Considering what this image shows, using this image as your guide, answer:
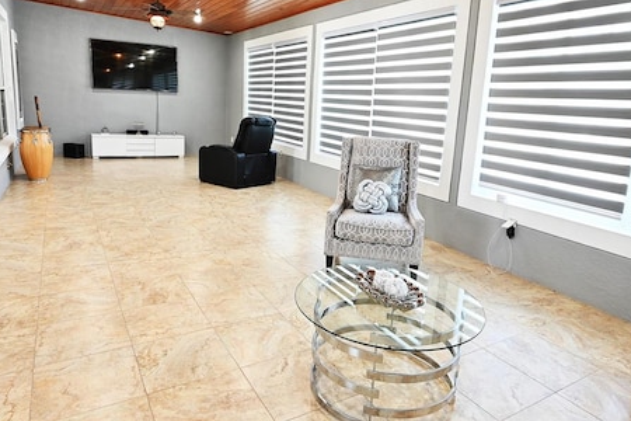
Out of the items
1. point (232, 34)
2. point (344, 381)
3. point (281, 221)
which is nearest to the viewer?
point (344, 381)

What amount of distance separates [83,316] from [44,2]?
679 centimetres

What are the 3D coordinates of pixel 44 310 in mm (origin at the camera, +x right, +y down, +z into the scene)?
(-1612, 589, 2614)

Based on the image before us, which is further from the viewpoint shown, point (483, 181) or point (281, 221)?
point (281, 221)

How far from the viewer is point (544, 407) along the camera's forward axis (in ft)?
6.44

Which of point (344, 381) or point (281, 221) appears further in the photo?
point (281, 221)

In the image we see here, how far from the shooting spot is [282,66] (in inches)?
268

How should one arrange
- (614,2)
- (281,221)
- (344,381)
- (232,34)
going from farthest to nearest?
(232,34) > (281,221) > (614,2) > (344,381)

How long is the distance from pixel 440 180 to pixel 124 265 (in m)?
2.86

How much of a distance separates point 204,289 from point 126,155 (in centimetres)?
601

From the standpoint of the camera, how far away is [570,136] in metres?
3.02

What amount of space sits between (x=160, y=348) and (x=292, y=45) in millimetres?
5336

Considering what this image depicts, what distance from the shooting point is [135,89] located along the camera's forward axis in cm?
820

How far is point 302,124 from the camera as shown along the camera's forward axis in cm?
641

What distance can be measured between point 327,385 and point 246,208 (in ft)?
10.8

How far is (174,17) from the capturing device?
722 cm

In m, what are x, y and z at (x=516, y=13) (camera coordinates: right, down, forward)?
(1.62, -1.59, 3.26)

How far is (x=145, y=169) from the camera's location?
7.22 metres

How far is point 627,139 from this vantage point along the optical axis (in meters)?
2.71

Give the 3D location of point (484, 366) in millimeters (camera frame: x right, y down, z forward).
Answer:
(885, 811, 2250)

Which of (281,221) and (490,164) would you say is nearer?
(490,164)

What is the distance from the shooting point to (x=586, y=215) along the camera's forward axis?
3.02 m

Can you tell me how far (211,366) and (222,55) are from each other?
314 inches
